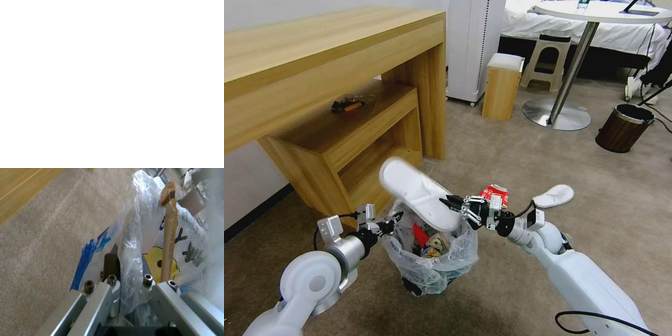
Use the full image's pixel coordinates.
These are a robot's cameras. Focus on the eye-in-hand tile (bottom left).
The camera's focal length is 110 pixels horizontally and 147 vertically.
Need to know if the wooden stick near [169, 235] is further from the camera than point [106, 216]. no
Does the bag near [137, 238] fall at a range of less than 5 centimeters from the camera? no
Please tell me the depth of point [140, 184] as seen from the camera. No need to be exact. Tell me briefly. Along the camera's viewing axis, point [140, 184] is 14 centimeters out.
